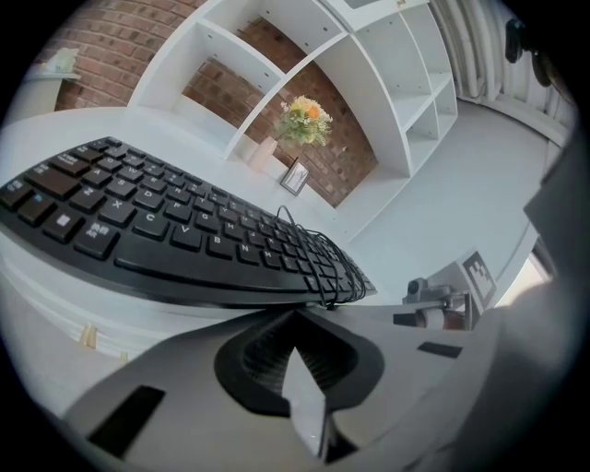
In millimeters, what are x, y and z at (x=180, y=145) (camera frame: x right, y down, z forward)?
(-207, -164, 187)

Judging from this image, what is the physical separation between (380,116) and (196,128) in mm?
674

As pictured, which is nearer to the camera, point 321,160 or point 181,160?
point 181,160

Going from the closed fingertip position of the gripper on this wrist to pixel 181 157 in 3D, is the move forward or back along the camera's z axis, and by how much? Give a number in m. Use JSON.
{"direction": "forward", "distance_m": 0.059}

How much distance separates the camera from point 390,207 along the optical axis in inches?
26.32

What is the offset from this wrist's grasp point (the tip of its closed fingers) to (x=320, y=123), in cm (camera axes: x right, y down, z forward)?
(6.9, -36.7, 21.8)

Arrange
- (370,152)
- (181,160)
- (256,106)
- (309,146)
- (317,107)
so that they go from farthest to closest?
(370,152)
(309,146)
(317,107)
(256,106)
(181,160)

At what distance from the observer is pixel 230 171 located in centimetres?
27.5

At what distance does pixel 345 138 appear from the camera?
25.34 inches

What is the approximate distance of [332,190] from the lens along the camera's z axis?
0.85 metres

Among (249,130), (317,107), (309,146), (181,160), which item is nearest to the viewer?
(181,160)

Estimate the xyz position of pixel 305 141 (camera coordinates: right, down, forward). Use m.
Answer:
(0.039, -0.293, 0.391)

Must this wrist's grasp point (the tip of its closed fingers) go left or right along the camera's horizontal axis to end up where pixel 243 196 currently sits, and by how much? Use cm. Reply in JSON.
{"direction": "left", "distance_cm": 9.8}

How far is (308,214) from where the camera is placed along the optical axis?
537 millimetres

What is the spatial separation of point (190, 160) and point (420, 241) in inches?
34.74

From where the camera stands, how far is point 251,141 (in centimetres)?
46.1

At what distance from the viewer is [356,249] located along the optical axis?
2.404 feet

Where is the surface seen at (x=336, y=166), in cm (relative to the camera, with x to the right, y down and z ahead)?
(25.0, -39.6, 74.5)

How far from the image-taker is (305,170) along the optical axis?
24.35 inches

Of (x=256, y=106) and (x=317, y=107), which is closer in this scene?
(x=256, y=106)

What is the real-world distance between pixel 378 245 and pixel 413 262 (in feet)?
0.64

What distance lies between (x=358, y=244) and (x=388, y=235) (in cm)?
17.1

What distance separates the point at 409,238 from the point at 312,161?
63.9 cm

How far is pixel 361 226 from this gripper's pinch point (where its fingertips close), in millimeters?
702

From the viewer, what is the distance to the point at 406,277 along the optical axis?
21.39 inches

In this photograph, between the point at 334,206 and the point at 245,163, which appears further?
the point at 334,206

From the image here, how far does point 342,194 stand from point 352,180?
11.5 cm
